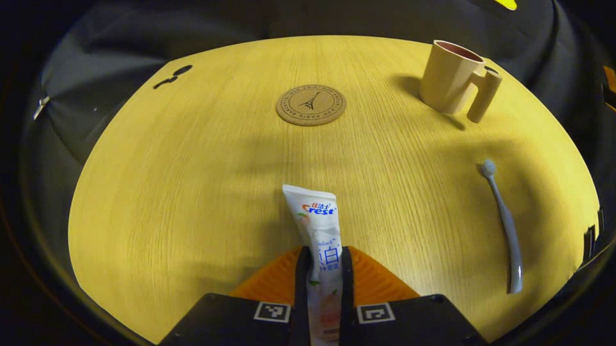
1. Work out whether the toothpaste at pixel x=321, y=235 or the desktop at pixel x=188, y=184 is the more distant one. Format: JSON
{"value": "desktop"}
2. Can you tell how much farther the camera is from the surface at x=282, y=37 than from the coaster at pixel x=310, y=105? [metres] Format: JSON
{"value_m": 0.154}
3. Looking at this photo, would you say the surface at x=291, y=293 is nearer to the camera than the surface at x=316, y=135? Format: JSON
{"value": true}
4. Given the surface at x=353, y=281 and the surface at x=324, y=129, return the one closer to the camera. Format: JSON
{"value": "surface at x=353, y=281"}
